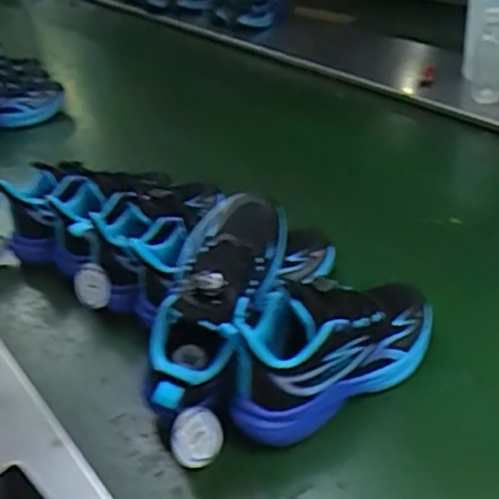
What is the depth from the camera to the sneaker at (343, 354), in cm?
58.5
